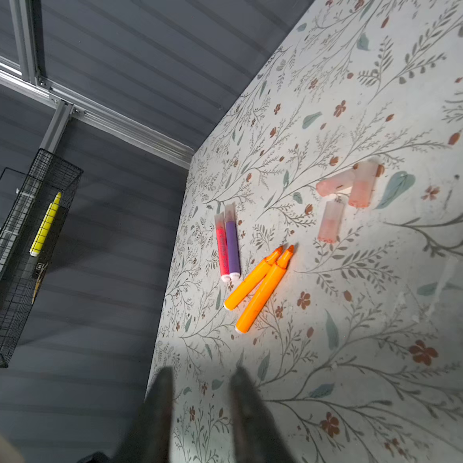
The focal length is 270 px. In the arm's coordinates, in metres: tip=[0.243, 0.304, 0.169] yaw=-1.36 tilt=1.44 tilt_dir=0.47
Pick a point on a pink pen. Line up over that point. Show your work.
Pink pen: at (221, 215)
Spot straight below the gripper: (450, 429)
Gap right in the image ≈ -0.169 m
Gap up in the image ≈ 0.332 m
Image right, in the arm's axes = (cos(yaw), sin(yaw)) = (cos(-1.36), sin(-1.36)) = (0.209, -0.978)
Image up, in the arm's axes = (-sin(yaw), cos(yaw)) = (0.978, 0.209)
Move = gap right × image right + gap up × image up = -0.169 × (0.209, -0.978) + 0.332 × (0.978, 0.209) = (0.289, 0.235) m
Target = tip + move = (0.243, 0.304) + (0.289, 0.235) = (0.532, 0.539) m
Distance to move = √(0.289² + 0.235²) = 0.372 m
Lined up before moving (within 0.02 m)? 0.372 ≥ 0.02, so no
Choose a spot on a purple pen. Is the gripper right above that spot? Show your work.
Purple pen: at (234, 262)
Spot straight below the gripper: (450, 429)
Gap right in the image ≈ -0.152 m
Gap up in the image ≈ 0.219 m
Image right, in the arm's axes = (cos(yaw), sin(yaw)) = (cos(-1.36), sin(-1.36)) = (0.209, -0.978)
Image up, in the arm's axes = (-sin(yaw), cos(yaw)) = (0.978, 0.209)
Move = gap right × image right + gap up × image up = -0.152 × (0.209, -0.978) + 0.219 × (0.978, 0.209) = (0.182, 0.194) m
Target = tip + move = (0.243, 0.304) + (0.182, 0.194) = (0.425, 0.498) m
Distance to move = √(0.182² + 0.194²) = 0.266 m
Lined up (within 0.02 m)? 0.266 ≥ 0.02, so no
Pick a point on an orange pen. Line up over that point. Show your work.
Orange pen: at (278, 270)
Spot straight below the gripper: (450, 429)
Gap right in the image ≈ -0.075 m
Gap up in the image ≈ 0.151 m
Image right, in the arm's axes = (cos(yaw), sin(yaw)) = (cos(-1.36), sin(-1.36)) = (0.209, -0.978)
Image up, in the arm's axes = (-sin(yaw), cos(yaw)) = (0.978, 0.209)
Move = gap right × image right + gap up × image up = -0.075 × (0.209, -0.978) + 0.151 × (0.978, 0.209) = (0.132, 0.105) m
Target = tip + move = (0.243, 0.304) + (0.132, 0.105) = (0.375, 0.409) m
Distance to move = √(0.132² + 0.105²) = 0.169 m
Lined up before moving (within 0.02 m)? 0.169 ≥ 0.02, so no
